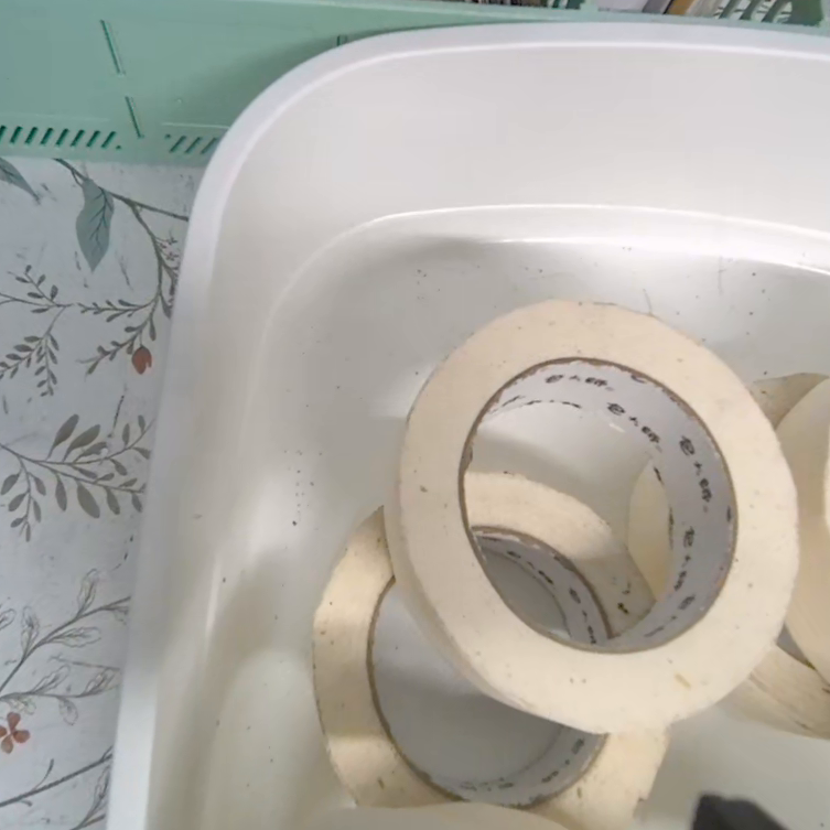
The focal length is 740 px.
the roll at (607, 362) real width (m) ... 0.115
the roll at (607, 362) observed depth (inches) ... 8.8
